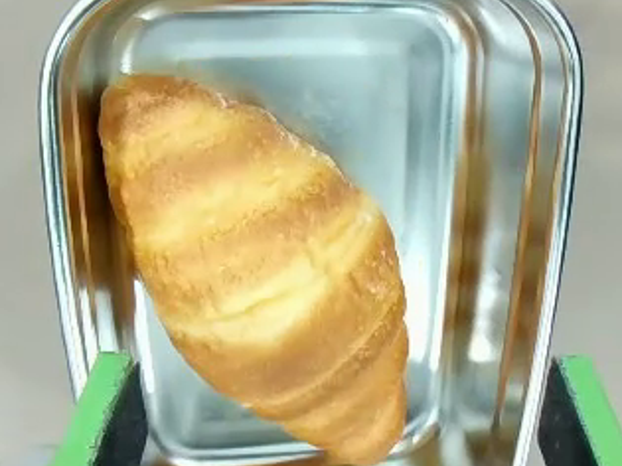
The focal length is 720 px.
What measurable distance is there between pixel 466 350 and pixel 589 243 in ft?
0.203

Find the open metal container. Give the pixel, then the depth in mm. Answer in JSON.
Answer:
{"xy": [547, 178], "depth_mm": 182}

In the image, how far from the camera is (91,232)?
0.581ft

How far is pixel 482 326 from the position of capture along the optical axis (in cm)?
22.4

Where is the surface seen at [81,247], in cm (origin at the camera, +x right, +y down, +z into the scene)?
(-5.6, 0.4, 16.9)

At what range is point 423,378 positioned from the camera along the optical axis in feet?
0.820

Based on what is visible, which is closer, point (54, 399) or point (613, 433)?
point (613, 433)

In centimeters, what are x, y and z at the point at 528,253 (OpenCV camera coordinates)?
(6.1, 0.6, 19.6)

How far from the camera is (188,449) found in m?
0.248

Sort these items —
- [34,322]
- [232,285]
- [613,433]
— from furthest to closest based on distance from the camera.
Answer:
[34,322]
[232,285]
[613,433]

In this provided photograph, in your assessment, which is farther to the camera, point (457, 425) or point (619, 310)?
point (619, 310)

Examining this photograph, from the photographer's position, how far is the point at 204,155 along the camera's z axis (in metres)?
0.175

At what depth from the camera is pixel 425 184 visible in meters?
0.226

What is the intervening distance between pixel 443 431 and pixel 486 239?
77 mm

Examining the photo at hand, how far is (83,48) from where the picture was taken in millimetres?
154

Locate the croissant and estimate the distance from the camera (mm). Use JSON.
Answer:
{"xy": [257, 259], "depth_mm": 177}

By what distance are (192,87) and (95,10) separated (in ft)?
0.142

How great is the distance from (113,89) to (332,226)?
66mm

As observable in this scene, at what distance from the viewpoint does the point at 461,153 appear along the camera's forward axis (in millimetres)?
218
